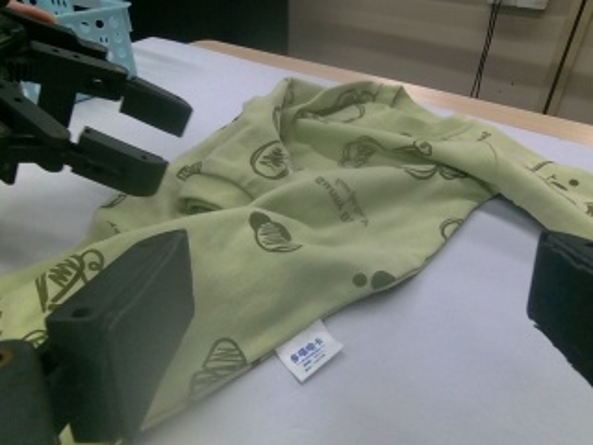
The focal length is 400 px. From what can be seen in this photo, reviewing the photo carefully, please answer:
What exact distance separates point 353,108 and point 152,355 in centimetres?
32.9

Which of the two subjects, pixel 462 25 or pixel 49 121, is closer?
pixel 49 121

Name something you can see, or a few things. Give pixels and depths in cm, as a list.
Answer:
- small white label [310,351]: 18.4 cm

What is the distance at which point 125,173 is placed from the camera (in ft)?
0.65

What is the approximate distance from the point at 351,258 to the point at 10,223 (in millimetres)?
222

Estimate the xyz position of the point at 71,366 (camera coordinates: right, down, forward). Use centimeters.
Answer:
(-3.4, 2.2, 6.3)

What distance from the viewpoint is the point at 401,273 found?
0.692 ft

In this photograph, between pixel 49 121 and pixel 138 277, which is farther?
pixel 49 121

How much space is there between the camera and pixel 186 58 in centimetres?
54.7

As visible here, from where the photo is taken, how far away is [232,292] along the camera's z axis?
0.608ft

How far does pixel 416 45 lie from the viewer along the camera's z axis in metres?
1.40

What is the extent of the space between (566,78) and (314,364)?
55.73 inches

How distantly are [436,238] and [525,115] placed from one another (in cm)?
28.5

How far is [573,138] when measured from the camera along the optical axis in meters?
0.38

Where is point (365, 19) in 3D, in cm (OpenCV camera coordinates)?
(25.8, -74.9, 146.2)

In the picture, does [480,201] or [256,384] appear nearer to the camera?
[256,384]

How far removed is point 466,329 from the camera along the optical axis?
0.618 ft

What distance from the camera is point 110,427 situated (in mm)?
65
